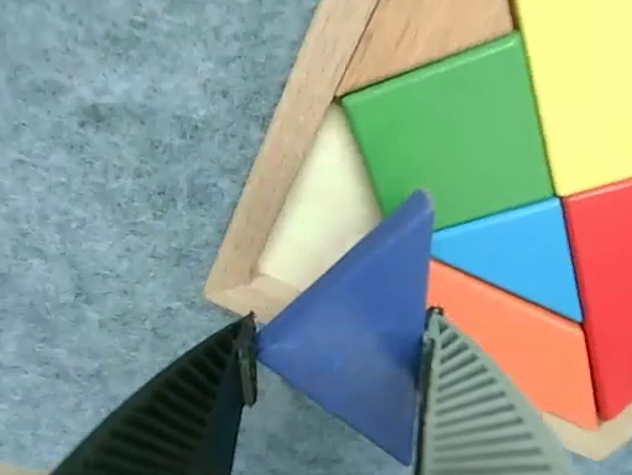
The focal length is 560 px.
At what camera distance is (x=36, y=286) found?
15.8cm

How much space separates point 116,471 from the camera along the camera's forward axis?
8.3 cm

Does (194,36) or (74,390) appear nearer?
(194,36)

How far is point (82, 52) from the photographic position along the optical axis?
0.13 meters

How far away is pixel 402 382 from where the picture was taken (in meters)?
0.13

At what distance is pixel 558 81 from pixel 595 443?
3.97 inches

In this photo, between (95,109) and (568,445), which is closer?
(95,109)

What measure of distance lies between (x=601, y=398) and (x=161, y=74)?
0.442 ft

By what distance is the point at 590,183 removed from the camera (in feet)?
0.39

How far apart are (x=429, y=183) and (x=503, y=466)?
0.06m

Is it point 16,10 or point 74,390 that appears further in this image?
point 74,390

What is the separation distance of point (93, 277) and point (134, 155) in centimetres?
4.1

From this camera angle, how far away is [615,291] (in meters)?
0.13

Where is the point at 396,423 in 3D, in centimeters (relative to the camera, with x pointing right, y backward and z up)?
(1.9, -13.1, -4.4)

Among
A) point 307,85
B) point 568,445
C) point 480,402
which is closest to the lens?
point 480,402

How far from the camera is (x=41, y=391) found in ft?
0.58

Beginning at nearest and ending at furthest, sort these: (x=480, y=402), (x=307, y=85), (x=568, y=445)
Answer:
(x=480, y=402) < (x=307, y=85) < (x=568, y=445)

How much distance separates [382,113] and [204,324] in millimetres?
80

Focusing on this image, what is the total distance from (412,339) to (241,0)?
8.1 cm

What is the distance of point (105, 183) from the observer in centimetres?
14.1

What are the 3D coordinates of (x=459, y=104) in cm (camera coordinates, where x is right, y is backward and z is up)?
(2.9, -11.5, 2.7)

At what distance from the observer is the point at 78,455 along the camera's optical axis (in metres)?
0.08

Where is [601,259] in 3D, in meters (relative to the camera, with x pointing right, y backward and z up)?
(0.062, -0.126, -0.005)
